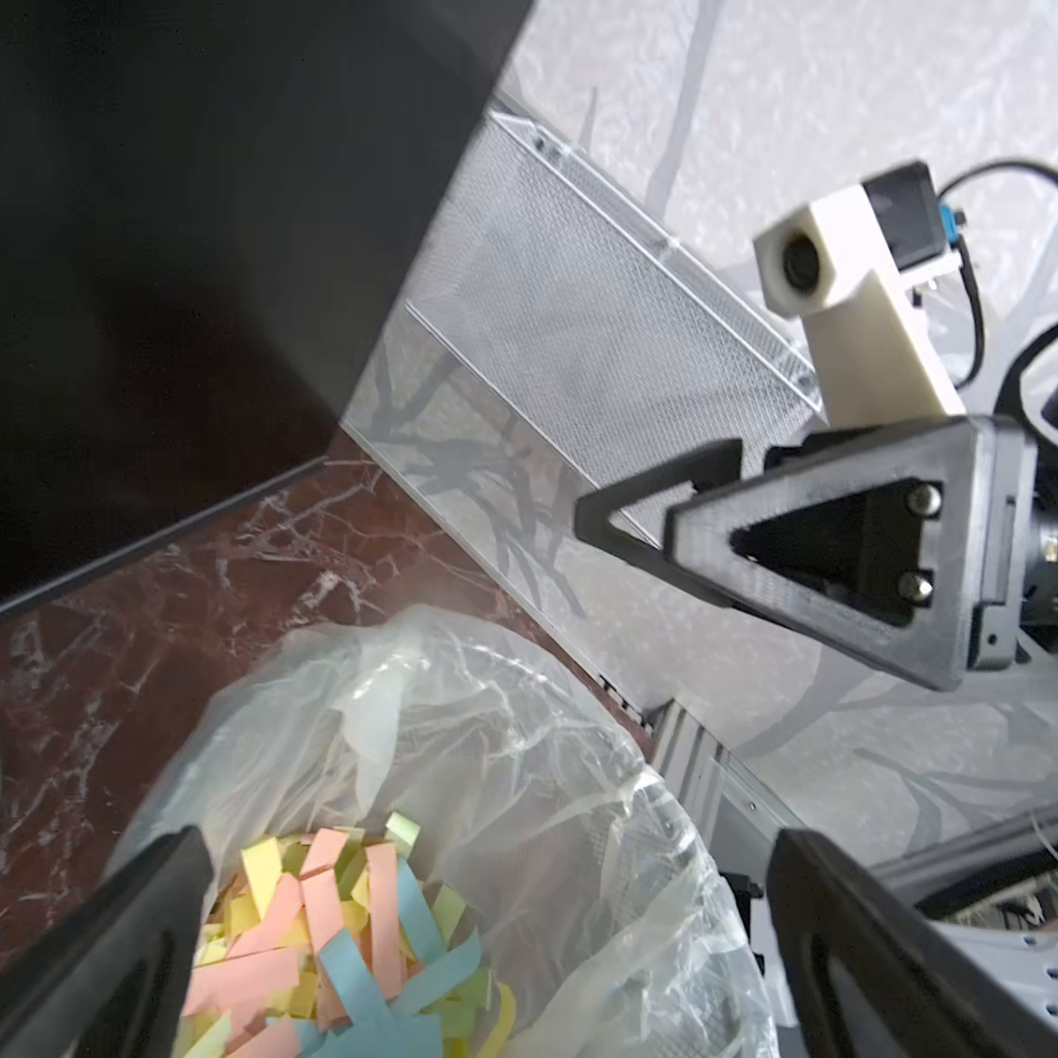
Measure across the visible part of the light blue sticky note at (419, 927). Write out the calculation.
Actual size ~ 5.7 cm
Edge pixels: (397, 875), (434, 961)
Size in pixels = sqrt((434 - 397)**2 + (961 - 875)**2) = 94 px
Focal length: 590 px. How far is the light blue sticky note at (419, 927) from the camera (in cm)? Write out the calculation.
Depth = focal length * actual size / size in pixels = 590 * 5.7 / 94 = 35.8 cm
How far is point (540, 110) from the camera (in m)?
0.571
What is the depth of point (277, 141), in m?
0.208
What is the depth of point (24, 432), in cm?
21.2
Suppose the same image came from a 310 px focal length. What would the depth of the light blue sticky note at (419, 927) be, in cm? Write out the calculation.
Depth = focal length * actual size / size in pixels = 310 * 5.7 / 94 = 18.8 cm
